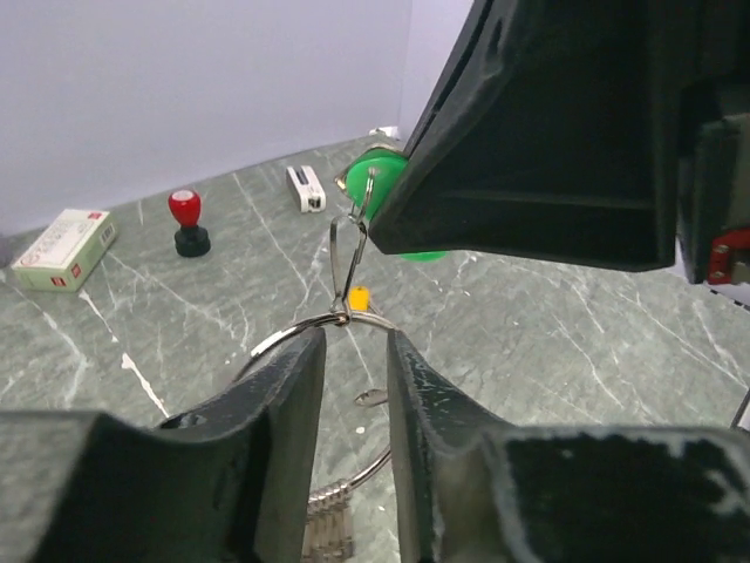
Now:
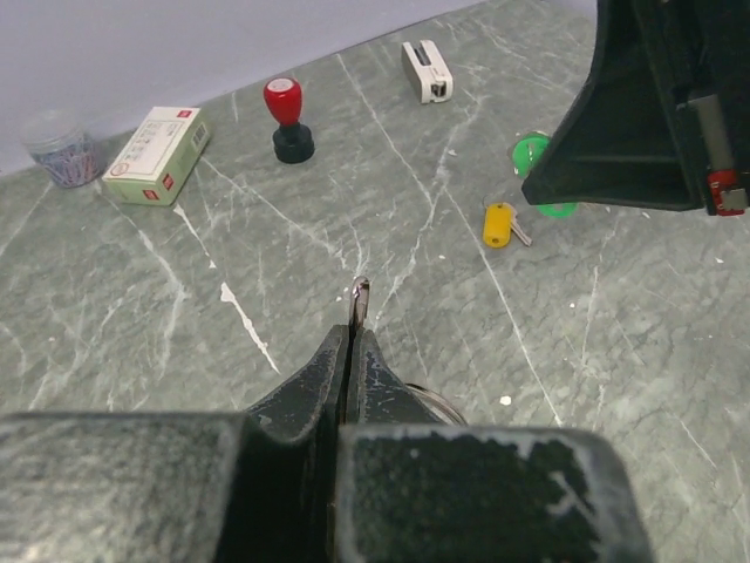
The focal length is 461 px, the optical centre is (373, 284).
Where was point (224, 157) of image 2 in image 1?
[129, 252]
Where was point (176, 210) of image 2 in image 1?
[81, 295]
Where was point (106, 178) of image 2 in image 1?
[15, 267]
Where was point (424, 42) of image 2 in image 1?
[304, 167]
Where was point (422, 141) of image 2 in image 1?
[301, 241]
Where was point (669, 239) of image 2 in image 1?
[483, 310]
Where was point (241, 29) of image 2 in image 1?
[150, 151]
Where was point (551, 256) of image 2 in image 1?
[398, 324]
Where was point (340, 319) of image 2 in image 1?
[228, 378]
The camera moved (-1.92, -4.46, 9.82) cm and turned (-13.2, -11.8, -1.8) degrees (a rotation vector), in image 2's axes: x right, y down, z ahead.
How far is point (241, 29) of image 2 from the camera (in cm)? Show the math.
In image 1: (150, 151)
Lens distortion: small
Corrected for the turn = (150, 151) rotated by (13.2, 11.8, 1.8) degrees = (249, 35)
Disparity in x = 249 - 241 = 8 px, too small to triangulate
Estimated depth ≈ 54.6 cm
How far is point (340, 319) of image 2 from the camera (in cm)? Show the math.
In image 1: (228, 378)
Lens distortion: small
Corrected for the turn = (228, 378) rotated by (13.2, 11.8, 1.8) degrees = (328, 266)
Disparity in y = 266 - 319 = -53 px
Pixels from centre = 266 - 284 = -18 px
Depth = (focal length * move down - pixels from centre * move ahead) / disparity = (461 * (-4.46) - (-18) * 9.82) / (-53) = (-2056.06 - (-176.76)) / (-53) = -1879.3 / (-53) = 35.5 cm
